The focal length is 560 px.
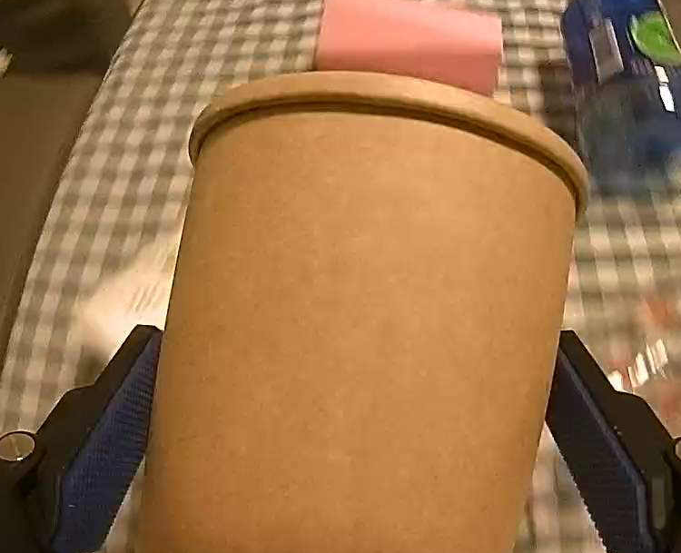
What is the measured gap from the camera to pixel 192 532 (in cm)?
8.4

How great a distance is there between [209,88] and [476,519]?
0.308 m

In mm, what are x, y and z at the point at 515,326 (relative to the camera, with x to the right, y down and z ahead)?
(28, 9, 88)

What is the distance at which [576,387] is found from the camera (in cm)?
9.4

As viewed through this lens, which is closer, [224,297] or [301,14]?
[224,297]

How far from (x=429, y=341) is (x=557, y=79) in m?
0.279

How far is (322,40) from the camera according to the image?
26.2 cm

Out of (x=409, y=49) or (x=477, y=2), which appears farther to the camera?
(x=477, y=2)

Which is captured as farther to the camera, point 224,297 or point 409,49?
point 409,49

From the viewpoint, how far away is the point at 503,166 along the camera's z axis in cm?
8.7

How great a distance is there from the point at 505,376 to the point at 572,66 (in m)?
0.234

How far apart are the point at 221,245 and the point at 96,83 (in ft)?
2.335

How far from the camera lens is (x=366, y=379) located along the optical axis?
3.17 inches

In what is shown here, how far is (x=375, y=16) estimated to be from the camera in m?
0.260

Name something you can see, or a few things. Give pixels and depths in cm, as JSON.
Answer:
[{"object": "brown paper cup", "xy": [366, 357], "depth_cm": 8.1}, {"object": "checkered table", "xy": [103, 212], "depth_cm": 29.5}, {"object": "box", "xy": [407, 44], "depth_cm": 26.1}, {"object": "bottle", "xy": [629, 75], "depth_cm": 22.1}]

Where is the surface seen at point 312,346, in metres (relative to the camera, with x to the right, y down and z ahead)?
(-0.004, 0.010, 0.082)

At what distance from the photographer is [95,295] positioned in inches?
7.64

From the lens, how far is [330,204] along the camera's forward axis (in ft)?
0.279
